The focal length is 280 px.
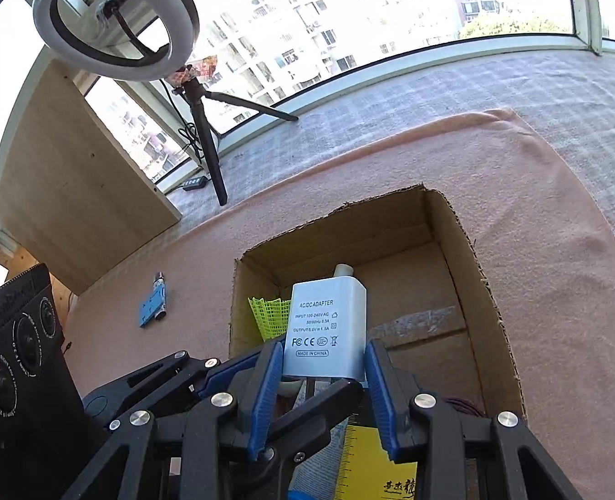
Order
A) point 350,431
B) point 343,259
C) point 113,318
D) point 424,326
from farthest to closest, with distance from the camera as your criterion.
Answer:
point 113,318
point 343,259
point 424,326
point 350,431

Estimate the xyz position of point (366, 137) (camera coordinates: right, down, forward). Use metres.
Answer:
(0.076, -0.149, 0.345)

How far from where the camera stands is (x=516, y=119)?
0.238 metres

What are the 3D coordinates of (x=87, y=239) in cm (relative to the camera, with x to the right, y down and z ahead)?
(-50.0, -3.8, 49.5)

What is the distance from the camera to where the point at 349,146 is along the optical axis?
35.0 cm

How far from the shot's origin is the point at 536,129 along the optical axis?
229 millimetres

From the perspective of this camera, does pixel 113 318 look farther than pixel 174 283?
Yes

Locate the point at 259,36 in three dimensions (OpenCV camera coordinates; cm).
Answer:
(-8.8, -37.6, 38.4)

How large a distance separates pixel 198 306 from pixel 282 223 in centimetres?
14.8

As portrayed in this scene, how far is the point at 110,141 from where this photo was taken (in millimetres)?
354

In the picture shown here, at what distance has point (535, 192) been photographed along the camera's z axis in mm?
196

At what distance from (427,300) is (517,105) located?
12.10 inches

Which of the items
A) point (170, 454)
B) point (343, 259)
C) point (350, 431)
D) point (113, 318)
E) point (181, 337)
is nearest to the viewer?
point (170, 454)

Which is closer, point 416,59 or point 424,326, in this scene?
point 424,326

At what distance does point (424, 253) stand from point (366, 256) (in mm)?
50

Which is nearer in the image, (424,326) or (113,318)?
(424,326)

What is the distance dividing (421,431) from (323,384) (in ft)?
0.177

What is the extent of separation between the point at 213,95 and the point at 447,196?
0.350 meters

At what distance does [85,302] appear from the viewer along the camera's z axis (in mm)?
592

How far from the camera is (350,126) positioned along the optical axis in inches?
14.90

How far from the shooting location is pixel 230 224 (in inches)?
14.91

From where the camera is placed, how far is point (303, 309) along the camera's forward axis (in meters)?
0.126

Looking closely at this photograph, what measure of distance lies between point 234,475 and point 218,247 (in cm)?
32.5
